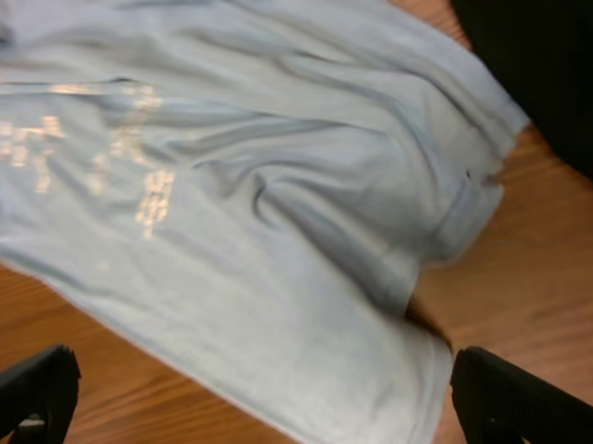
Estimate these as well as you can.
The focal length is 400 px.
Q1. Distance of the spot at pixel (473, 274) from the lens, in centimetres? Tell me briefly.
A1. Estimated at 26.3 centimetres.

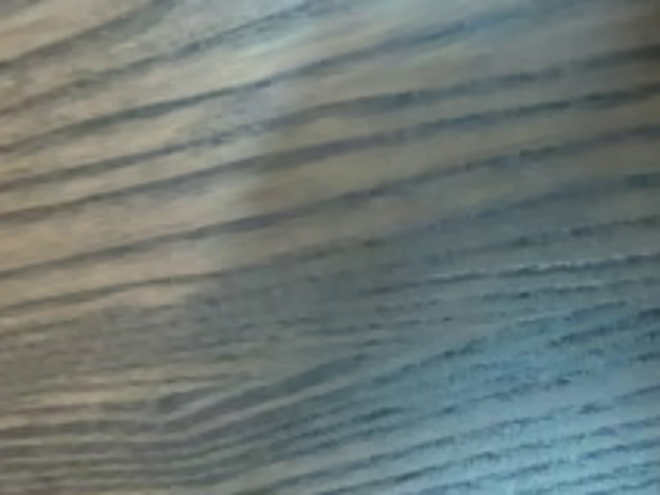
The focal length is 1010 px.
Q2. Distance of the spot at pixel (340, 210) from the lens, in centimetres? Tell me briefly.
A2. Estimated at 16.3 centimetres.

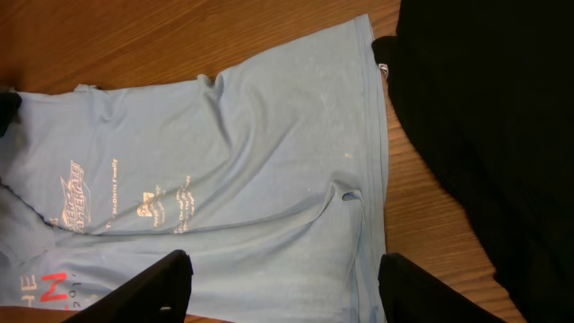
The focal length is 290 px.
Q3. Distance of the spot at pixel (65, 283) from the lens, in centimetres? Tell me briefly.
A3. Estimated at 44.3 centimetres.

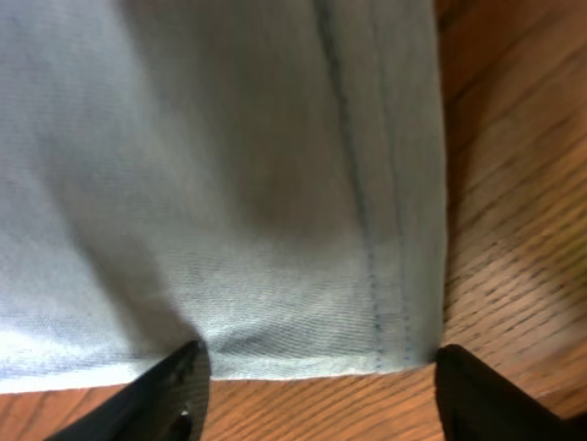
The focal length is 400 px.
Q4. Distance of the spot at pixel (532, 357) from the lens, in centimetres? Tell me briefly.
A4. Estimated at 10.3 centimetres.

